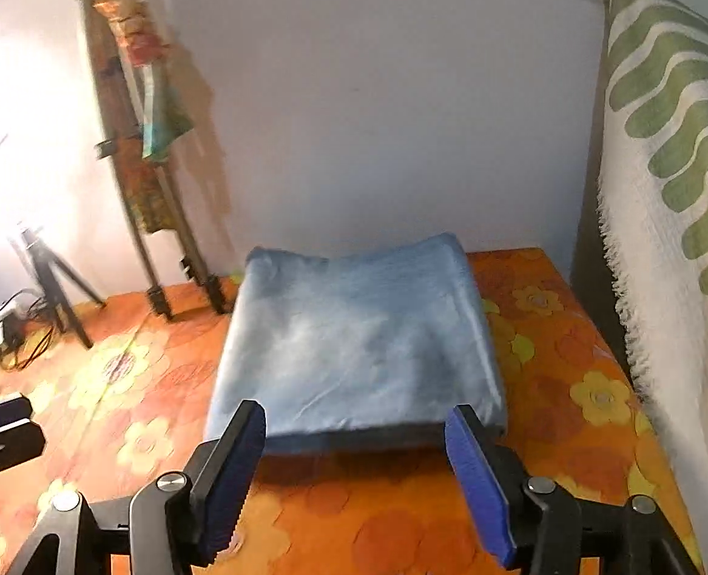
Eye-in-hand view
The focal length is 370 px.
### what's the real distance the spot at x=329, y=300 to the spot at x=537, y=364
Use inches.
The distance is about 8.8 in.

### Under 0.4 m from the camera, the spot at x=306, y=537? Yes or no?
yes

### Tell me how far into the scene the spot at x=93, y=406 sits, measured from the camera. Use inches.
The spot at x=93, y=406 sits about 14.0 in away.

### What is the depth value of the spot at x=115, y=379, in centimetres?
It's roughly 39.2 cm from the lens.

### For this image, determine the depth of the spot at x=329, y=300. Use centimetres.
It's 38.0 cm away.

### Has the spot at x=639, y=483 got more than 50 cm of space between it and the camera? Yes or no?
no

